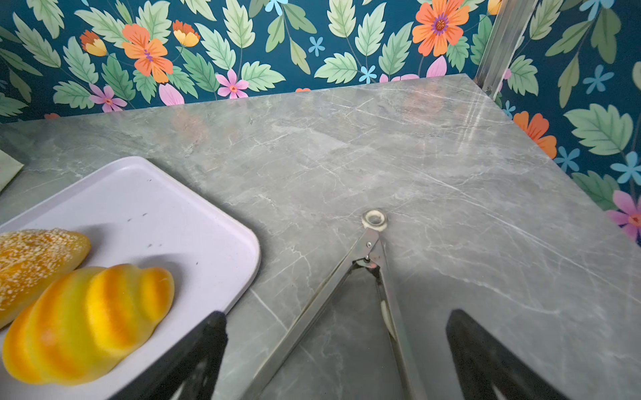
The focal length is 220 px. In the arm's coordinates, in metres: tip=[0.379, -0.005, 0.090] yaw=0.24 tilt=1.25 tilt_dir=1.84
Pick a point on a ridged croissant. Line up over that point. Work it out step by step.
Ridged croissant: pixel (98, 311)
Spot straight below the gripper: (344, 360)
Offset right in the picture: about -0.151 m
Offset up in the picture: about 0.021 m
Picture right, in the arm's axes = (cos(yaw), sin(yaw)) = (cos(0.24), sin(0.24)) = (0.971, 0.238)
Picture up, in the arm's axes = (-sin(yaw), cos(yaw)) = (-0.238, 0.971)
Move = offset right * picture right + offset up * picture up = -0.151 * (0.971, 0.238) + 0.021 * (-0.238, 0.971) = (-0.152, -0.016) m
Goal = tip + move = (0.379, -0.005) + (-0.152, -0.016) = (0.227, -0.021) m
Distance to move = sqrt((-0.152)^2 + (-0.016)^2) = 0.153 m
Lined up already (within 0.02 m)? 0.153 >= 0.02, so no
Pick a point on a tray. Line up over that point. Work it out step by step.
Tray: pixel (148, 222)
Spot straight below the gripper: (344, 360)
Offset right in the picture: about -0.200 m
Offset up in the picture: about 0.115 m
Picture right, in the arm's axes = (cos(yaw), sin(yaw)) = (cos(0.24), sin(0.24)) = (0.971, 0.238)
Picture up, in the arm's axes = (-sin(yaw), cos(yaw)) = (-0.238, 0.971)
Move = offset right * picture right + offset up * picture up = -0.200 * (0.971, 0.238) + 0.115 * (-0.238, 0.971) = (-0.222, 0.064) m
Goal = tip + move = (0.379, -0.005) + (-0.222, 0.064) = (0.157, 0.059) m
Distance to move = sqrt((-0.222)^2 + 0.064^2) = 0.231 m
Lined up already (within 0.02 m)? 0.231 >= 0.02, so no
